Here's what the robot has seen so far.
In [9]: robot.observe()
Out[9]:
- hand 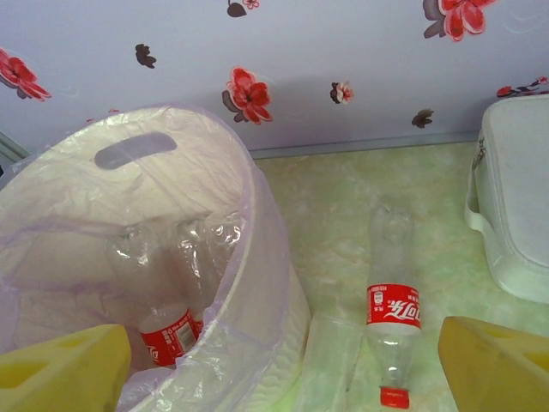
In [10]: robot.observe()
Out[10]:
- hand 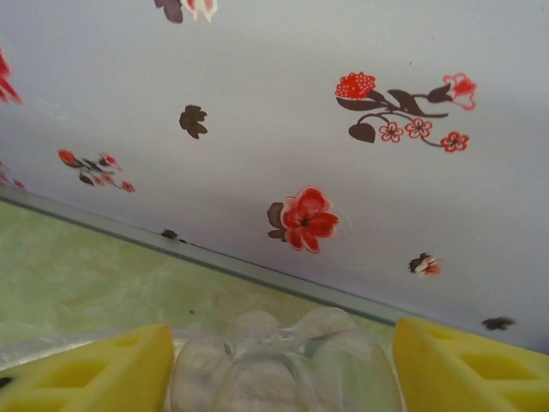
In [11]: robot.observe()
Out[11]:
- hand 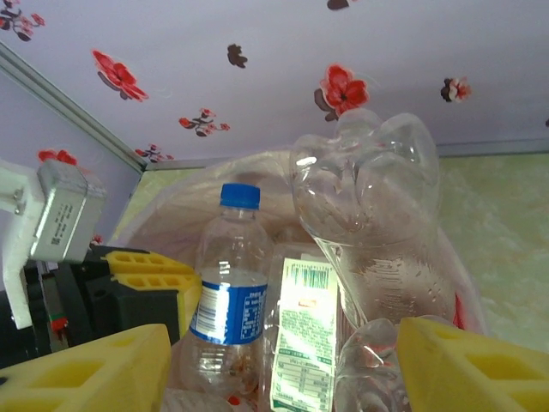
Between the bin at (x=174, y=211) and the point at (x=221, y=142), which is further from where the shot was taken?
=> point at (x=221, y=142)
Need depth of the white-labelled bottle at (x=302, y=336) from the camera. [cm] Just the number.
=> 21.9
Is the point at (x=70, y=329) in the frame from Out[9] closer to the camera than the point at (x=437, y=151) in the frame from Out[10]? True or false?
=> false
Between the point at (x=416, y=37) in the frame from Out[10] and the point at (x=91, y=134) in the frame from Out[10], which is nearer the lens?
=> point at (x=416, y=37) in the frame from Out[10]
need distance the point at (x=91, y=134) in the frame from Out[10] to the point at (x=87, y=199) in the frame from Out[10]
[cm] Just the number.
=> 15.3
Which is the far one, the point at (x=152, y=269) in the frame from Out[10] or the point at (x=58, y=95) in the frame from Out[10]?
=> point at (x=152, y=269) in the frame from Out[10]
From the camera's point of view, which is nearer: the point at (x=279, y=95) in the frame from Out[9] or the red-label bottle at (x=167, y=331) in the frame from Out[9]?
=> red-label bottle at (x=167, y=331) in the frame from Out[9]
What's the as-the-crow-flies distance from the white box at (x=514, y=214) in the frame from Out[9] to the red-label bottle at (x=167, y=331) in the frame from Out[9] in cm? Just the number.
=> 41.0
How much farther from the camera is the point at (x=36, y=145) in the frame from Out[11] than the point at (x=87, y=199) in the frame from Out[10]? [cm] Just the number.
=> 17.9
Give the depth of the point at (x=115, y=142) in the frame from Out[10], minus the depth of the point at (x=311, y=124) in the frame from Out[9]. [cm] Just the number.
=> -18.7
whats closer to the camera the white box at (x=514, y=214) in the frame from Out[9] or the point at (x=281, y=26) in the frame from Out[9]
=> white box at (x=514, y=214) in the frame from Out[9]
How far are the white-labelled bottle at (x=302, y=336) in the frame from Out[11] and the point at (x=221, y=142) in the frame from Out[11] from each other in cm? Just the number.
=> 57.0
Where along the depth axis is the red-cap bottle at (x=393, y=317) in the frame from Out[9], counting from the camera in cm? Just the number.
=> 37.4
